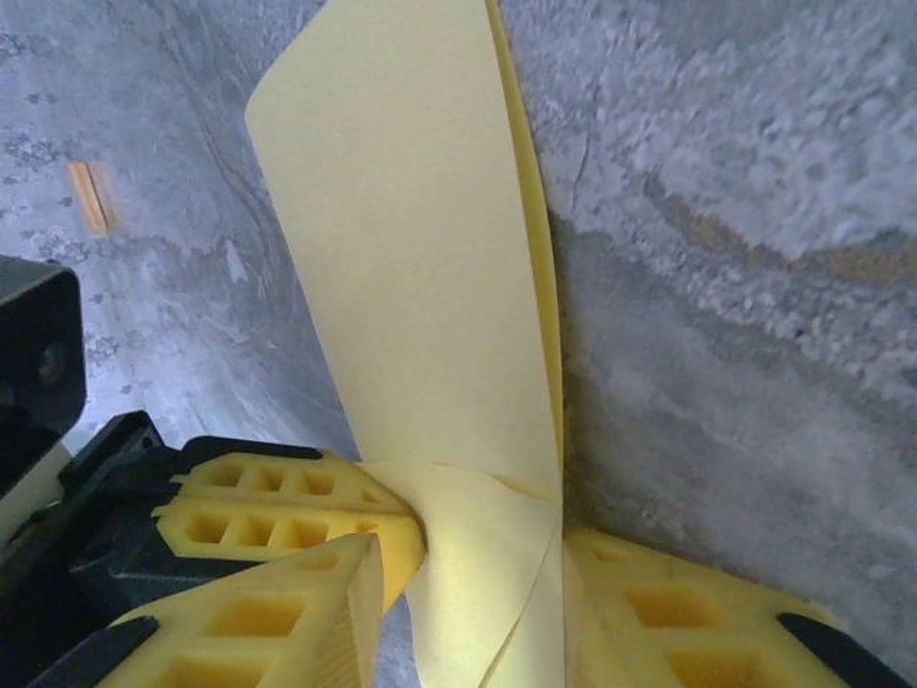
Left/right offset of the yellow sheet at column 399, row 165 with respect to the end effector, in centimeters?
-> Left: 1.3 cm
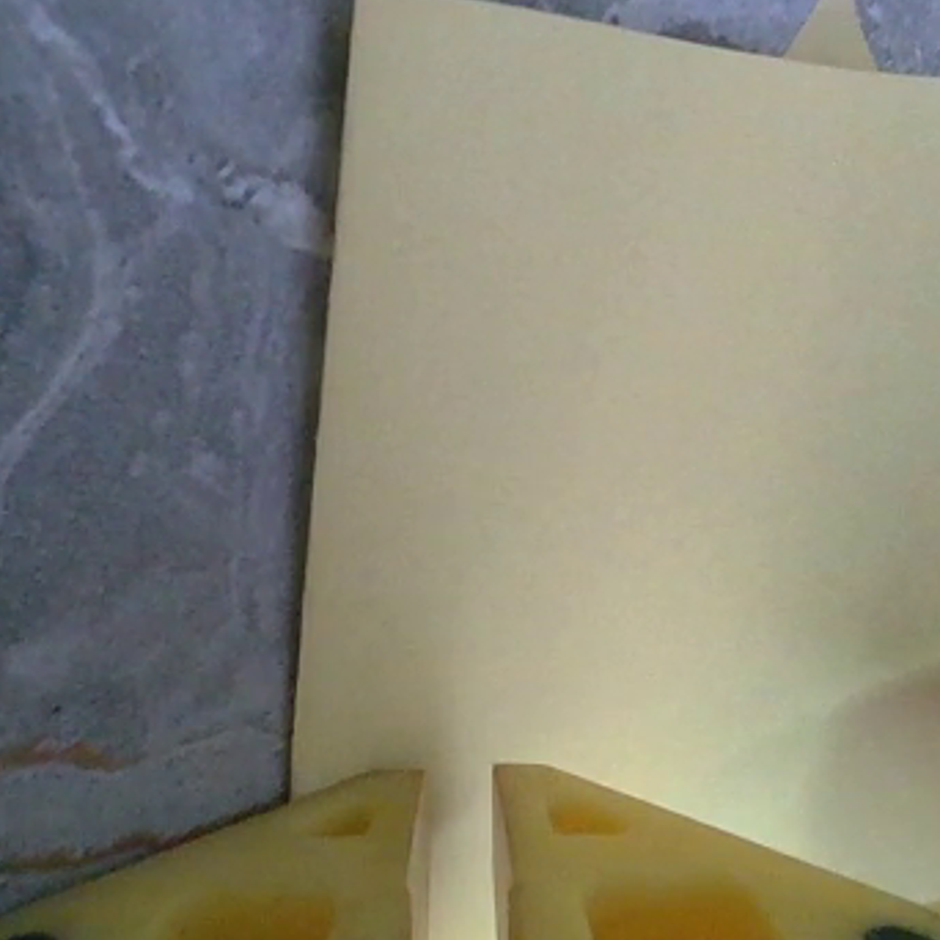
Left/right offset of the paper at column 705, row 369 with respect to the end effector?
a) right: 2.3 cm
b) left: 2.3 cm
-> a)
